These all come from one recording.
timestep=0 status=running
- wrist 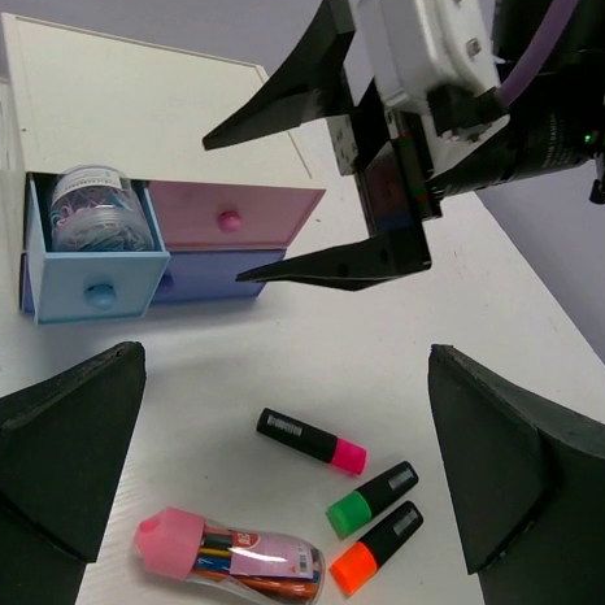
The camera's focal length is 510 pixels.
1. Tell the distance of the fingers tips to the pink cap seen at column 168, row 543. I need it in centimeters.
25.3
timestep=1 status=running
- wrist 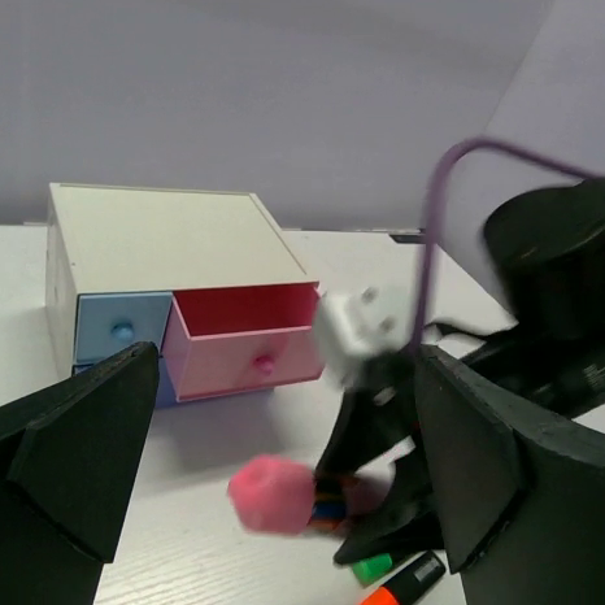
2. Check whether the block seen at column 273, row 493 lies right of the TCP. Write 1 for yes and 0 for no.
0
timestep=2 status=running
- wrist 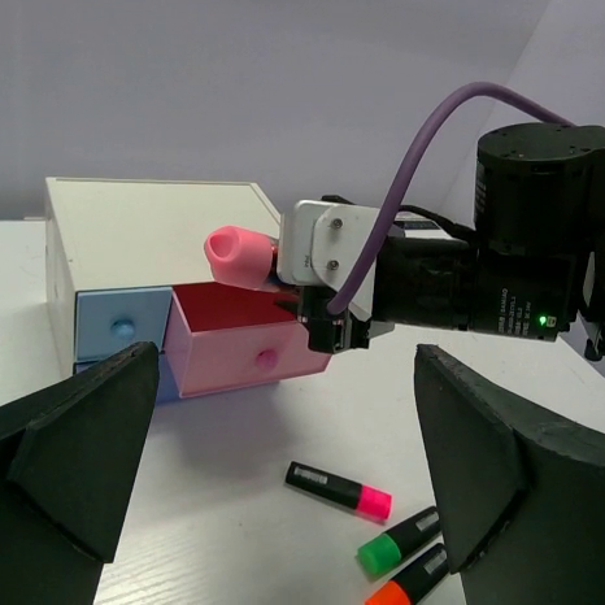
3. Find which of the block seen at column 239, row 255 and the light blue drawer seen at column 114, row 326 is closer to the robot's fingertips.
block
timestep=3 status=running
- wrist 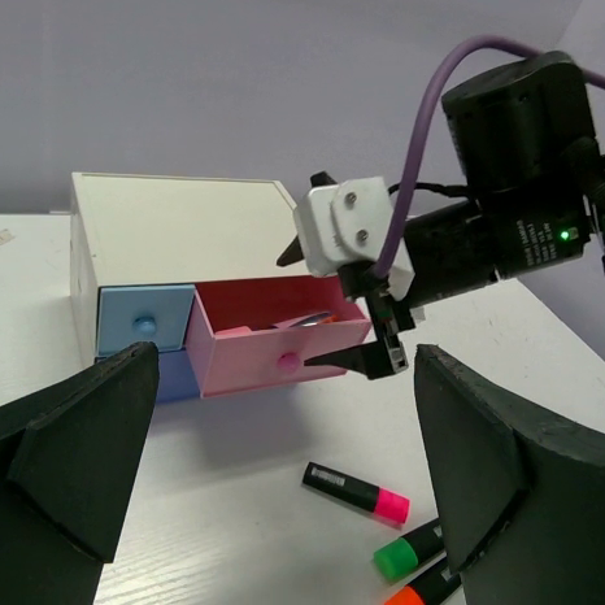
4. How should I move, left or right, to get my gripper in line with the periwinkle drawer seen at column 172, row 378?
left
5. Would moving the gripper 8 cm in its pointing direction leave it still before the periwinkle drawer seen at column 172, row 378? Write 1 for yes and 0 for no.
1
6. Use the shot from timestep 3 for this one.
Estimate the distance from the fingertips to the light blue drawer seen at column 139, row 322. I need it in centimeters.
30.2
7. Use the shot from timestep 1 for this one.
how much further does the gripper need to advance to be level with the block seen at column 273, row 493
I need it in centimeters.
1.4
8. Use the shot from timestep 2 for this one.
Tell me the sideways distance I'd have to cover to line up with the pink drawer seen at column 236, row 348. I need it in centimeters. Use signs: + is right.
-5.0
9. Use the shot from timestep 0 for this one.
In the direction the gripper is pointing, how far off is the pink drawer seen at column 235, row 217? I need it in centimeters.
23.2
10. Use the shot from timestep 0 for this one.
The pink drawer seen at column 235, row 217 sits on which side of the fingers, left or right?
left
